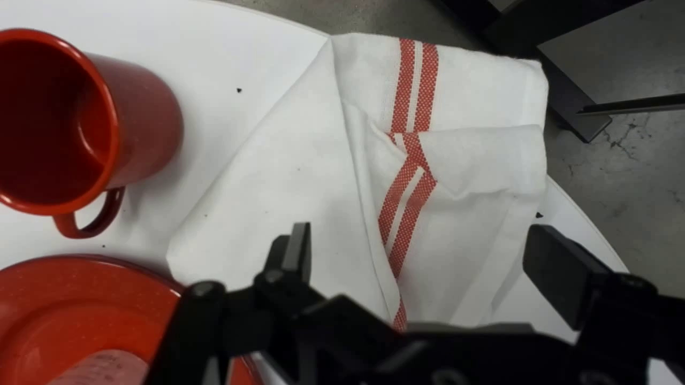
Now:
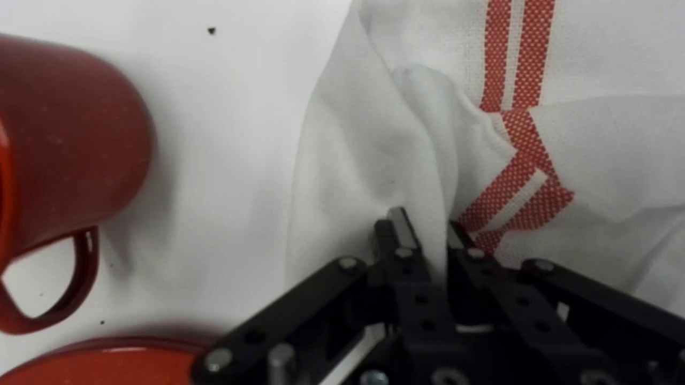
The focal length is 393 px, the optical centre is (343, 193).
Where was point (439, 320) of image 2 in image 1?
on the gripper
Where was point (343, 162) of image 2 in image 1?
[292, 195]
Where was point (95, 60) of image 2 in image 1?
[161, 84]
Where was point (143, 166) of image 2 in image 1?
[168, 155]
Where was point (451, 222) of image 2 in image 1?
moved
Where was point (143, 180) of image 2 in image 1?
[164, 163]
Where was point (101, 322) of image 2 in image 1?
[103, 245]
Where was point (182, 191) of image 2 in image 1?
[187, 178]
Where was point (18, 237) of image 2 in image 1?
[100, 187]
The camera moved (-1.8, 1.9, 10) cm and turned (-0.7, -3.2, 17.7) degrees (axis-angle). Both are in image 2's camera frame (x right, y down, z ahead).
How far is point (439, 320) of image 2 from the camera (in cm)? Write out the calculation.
In image 1: it moves with the camera, so can't triangulate
Depth: about 9.1 cm
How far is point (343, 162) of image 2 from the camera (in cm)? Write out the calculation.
In image 1: (292, 195)
Lens distortion: small
Corrected for the turn = (292, 195) rotated by (0.7, 3.2, -17.7) degrees = (316, 202)
Parallax in y = 202 - 162 = 40 px
Pixels from centre = 202 - 193 = 9 px
Depth = (focal length * move down - pixels from centre * move ahead) / parallax = (393 * 1.9 - 9 * 10) / 40 = (746.7 - 90) / 40 = 656.7 / 40 = 16.4 cm
